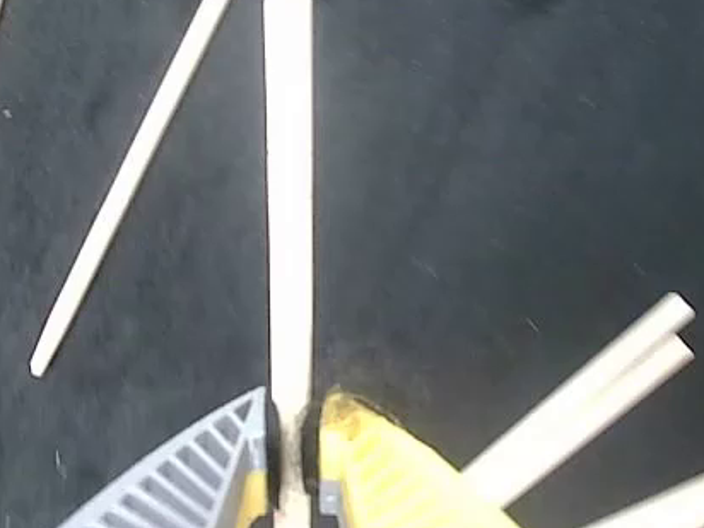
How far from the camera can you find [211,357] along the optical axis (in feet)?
0.864

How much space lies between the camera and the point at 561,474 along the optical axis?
273 millimetres

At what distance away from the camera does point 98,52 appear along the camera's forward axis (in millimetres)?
260

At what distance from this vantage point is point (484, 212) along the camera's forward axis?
0.270 m

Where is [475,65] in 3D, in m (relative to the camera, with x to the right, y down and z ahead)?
(0.042, -0.067, 0.270)

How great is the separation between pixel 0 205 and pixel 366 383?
0.138 metres

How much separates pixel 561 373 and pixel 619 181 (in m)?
0.069

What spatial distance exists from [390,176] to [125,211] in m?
0.091

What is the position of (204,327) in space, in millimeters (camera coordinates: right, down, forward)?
(-51, 22, 263)

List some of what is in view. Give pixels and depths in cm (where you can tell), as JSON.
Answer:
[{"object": "single wooden chopstick", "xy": [286, 187]}, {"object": "black worktop", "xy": [616, 99], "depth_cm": 27.4}]

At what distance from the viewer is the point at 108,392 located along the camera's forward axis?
26.1 cm

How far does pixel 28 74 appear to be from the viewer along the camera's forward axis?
0.846ft

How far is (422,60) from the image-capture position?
0.879ft

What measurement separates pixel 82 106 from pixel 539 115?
155 mm

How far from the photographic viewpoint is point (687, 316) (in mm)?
276
